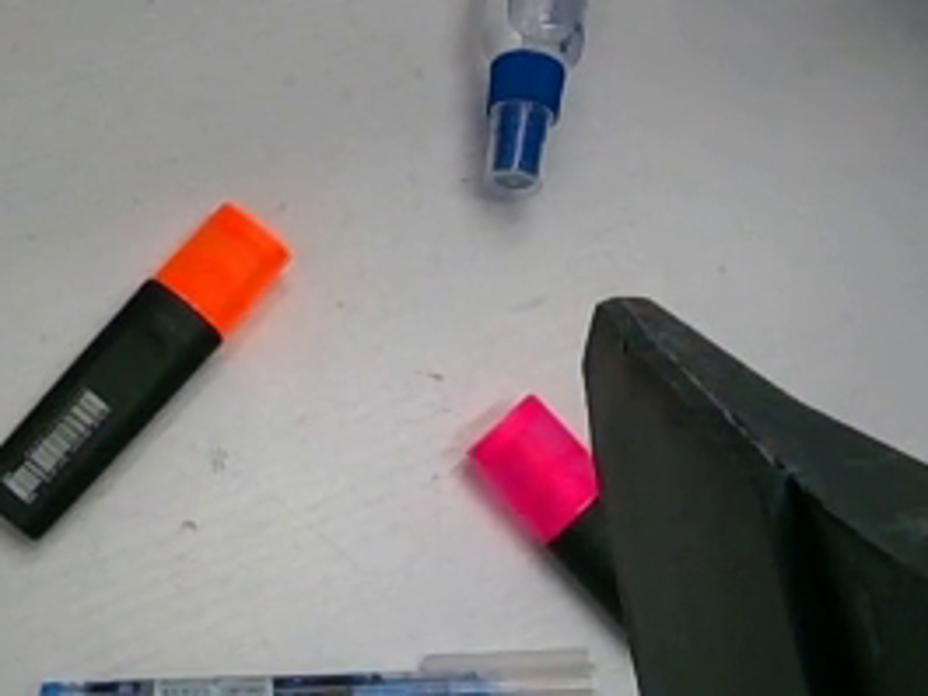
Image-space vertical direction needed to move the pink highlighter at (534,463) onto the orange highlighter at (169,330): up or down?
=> up
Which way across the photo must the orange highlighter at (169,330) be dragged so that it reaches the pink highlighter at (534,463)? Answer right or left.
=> right
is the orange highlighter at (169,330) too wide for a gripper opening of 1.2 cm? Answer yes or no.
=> Yes.
